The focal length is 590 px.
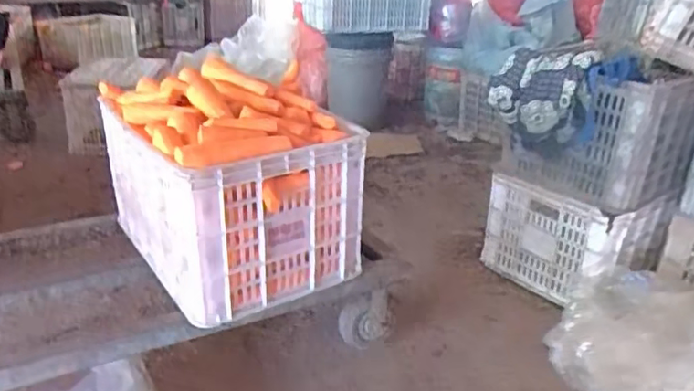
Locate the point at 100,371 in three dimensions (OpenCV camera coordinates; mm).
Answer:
(-428, 306, 1026)

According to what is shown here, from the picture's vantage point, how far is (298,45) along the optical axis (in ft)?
8.504

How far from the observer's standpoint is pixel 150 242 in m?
1.086

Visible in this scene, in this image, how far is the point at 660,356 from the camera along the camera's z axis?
1.018m

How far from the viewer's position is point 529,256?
1.429m

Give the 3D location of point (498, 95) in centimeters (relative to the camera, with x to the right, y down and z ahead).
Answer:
(32.9, -21.8, 128.5)

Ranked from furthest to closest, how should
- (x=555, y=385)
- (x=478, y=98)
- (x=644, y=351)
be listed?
(x=478, y=98), (x=555, y=385), (x=644, y=351)

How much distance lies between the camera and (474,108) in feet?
7.869

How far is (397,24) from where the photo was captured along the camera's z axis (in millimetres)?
2336

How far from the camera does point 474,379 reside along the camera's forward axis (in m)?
1.227

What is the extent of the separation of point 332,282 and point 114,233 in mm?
517

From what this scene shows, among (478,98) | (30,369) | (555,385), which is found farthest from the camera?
(478,98)

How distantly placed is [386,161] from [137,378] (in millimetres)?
1332

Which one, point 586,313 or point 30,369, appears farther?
point 586,313

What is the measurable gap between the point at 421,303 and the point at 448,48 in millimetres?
1388

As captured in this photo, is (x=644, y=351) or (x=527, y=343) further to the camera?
(x=527, y=343)

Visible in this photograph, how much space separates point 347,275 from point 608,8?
4.025 feet

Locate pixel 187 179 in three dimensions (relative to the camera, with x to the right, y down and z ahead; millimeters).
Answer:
(-230, -23, 851)

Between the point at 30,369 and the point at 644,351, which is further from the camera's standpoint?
the point at 644,351

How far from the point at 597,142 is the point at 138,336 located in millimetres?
958

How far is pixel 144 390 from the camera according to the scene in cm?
105.5

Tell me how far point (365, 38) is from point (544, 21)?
27.37 inches

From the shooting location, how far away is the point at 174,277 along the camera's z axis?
101.4cm
